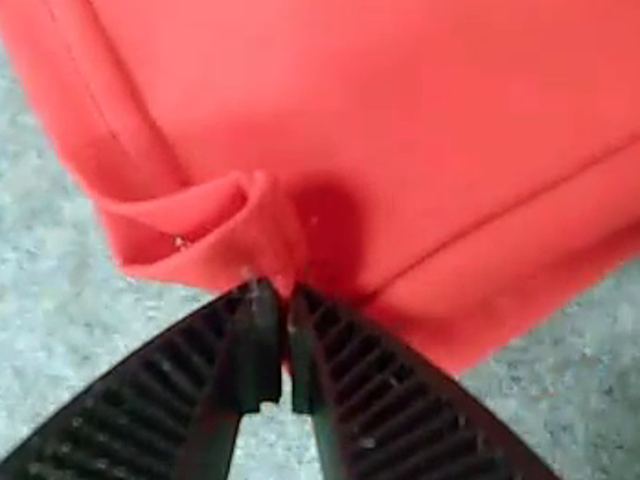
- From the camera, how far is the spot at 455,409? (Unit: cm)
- 9.8 cm.
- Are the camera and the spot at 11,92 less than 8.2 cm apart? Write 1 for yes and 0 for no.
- 0
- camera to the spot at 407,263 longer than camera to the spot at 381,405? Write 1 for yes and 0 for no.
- 1
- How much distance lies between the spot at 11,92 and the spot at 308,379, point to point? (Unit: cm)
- 8.8 cm.
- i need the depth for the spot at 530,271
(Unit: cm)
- 13.3 cm.
